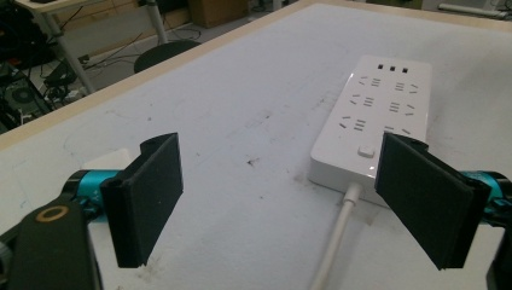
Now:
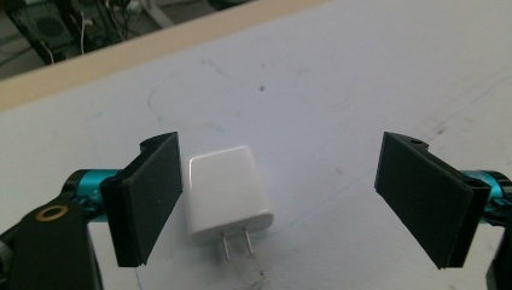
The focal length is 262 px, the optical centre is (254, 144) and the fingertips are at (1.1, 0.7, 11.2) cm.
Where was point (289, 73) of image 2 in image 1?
[169, 105]
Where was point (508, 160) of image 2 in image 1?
[308, 122]
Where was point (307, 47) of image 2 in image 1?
[184, 87]
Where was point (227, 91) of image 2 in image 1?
[124, 126]
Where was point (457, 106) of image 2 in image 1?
[280, 100]
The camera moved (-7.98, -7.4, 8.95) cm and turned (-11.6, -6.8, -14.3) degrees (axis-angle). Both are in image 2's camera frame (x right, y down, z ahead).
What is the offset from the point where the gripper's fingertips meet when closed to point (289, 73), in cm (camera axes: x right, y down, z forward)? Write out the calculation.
In image 1: (169, 105)
Lens distortion: small
With the camera's turn undone = (169, 105) rotated by (11.6, 6.8, 14.3) degrees = (217, 34)
Shift in x = 217 - 289 = -72 px
Pixels from centre = 217 - 254 = -37 px
Depth = (focal length * move right - pixels from centre * move ahead) / shift = (262 * (-7.98) - (-37) * 8.95) / (-72) = (-2090.76 - (-331.15)) / (-72) = -1759.61 / (-72) = 24.4 cm
Right of the camera = (x - centre x) * depth / focal length = (289 - 254) * 24.4 / 262 = 3.3 cm
Down from the camera = (y - centre y) * depth / focal length = (73 - 144) * 24.4 / 262 = -6.6 cm
From the fingertips = (right, down, depth) - fingertips = (3.3, -6.6, 24.4) - (1.1, 0.7, 11.2) = (2.2, -7.3, 13.2) cm
Is that point where the fingertips would close? no
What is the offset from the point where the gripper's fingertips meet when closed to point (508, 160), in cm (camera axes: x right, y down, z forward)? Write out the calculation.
In image 1: (308, 122)
Lens distortion: small
With the camera's turn undone = (308, 122) rotated by (11.6, 6.8, 14.3) degrees = (355, 85)
Shift in x = 355 - 508 = -153 px
Pixels from centre = 355 - 254 = 101 px
Depth = (focal length * move right - pixels from centre * move ahead) / shift = (262 * (-7.98) - 101 * 8.95) / (-153) = (-2090.76 - 903.95) / (-153) = -2994.71 / (-153) = 19.6 cm
Right of the camera ≈ 19.2 cm
Down from the camera ≈ 1.2 cm
From the fingertips = (right, down, depth) - fingertips = (19.2, 1.2, 19.6) - (1.1, 0.7, 11.2) = (18.1, 0.5, 8.4) cm
Is that point where the fingertips would close? no
